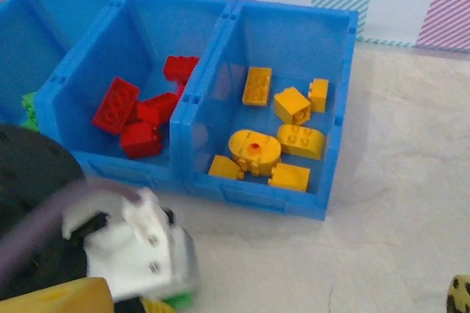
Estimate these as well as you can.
If this photo were flipped left-to-right, on which side would the blue tray at x=110, y=39 appear, left or right?
right
To tow the blue tray at x=110, y=39 further from the centre of the photo, which side of it should the rope be tied to, left or right?
left
